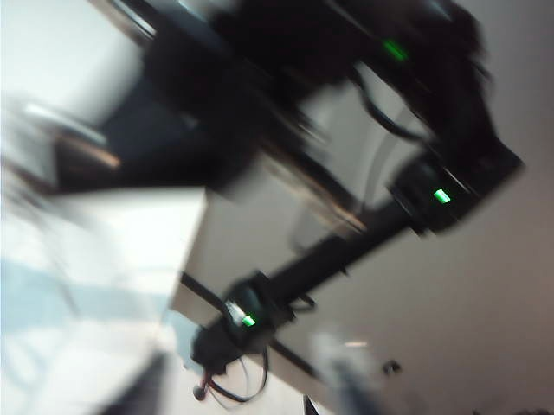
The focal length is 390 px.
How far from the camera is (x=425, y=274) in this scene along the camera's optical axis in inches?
57.60

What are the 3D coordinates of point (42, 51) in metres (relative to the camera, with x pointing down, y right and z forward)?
(-0.288, -0.442, 0.721)

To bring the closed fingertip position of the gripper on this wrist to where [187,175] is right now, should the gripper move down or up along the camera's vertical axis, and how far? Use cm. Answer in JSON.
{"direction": "up", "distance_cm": 5.0}

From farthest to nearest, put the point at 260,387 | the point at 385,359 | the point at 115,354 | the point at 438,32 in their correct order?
the point at 385,359
the point at 260,387
the point at 115,354
the point at 438,32

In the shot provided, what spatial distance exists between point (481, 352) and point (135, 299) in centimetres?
153.0

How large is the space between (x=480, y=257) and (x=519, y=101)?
1.820ft

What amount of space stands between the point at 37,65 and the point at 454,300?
1461 mm

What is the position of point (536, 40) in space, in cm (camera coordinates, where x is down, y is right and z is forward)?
(-42.1, 62.9, 98.2)

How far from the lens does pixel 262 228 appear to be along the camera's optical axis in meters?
1.59

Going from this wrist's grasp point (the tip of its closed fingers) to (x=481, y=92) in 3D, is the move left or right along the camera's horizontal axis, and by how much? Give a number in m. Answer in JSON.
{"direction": "right", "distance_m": 0.169}

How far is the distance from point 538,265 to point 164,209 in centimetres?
127.3

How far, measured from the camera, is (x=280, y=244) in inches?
63.20

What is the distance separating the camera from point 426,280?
1.47m

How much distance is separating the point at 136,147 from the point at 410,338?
1690 mm

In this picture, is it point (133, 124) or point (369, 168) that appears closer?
point (133, 124)

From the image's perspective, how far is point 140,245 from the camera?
1.919 feet

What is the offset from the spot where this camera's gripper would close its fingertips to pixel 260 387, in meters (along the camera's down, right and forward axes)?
(0.230, -0.027, 0.493)

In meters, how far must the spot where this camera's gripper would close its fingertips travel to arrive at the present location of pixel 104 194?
0.08

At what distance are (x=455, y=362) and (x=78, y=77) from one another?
1676 millimetres

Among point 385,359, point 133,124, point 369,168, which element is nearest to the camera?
point 133,124

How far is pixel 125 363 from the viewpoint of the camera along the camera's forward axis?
43.2cm

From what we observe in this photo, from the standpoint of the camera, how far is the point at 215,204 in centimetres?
157.8

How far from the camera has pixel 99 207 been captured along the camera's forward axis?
568 millimetres

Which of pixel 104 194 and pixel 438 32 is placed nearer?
pixel 104 194

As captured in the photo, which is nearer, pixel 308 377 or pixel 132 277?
pixel 132 277

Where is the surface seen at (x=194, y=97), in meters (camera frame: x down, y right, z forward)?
(-0.042, -0.034, 0.147)

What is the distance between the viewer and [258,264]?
167.0cm
